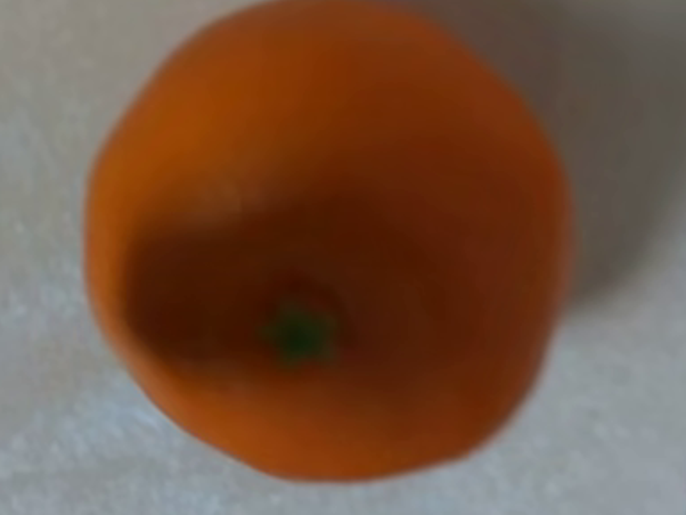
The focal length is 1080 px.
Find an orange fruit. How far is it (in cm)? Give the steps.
Position in the image: (330, 236)
Endpoints: (141, 91), (522, 396)
Span in pixels = sqrt((522 - 141)**2 + (396 - 91)**2) = 488 px
Physical span ~ 6.8 cm
Distance from the camera = focal length * physical span / span in pixels = 1080 * 6.8 / 488 = 15.0 cm
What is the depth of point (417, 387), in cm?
14.5
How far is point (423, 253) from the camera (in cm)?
14.0
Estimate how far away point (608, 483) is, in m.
0.215
